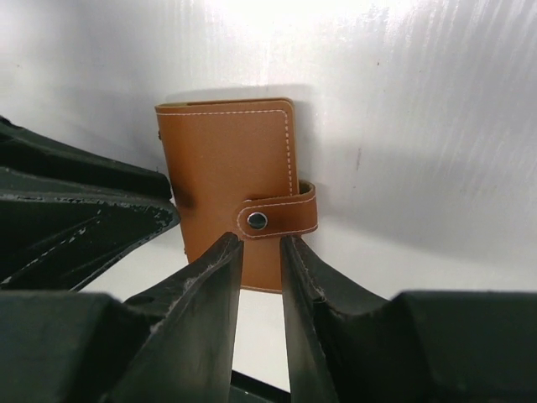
Q: In which lateral direction, left or right, does the card holder located at [230, 153] sit relative to the gripper?
A: Left.
Q: Forward distance along the gripper's axis, fingertips to the card holder located at [230, 153]?
A: 4.2 centimetres.
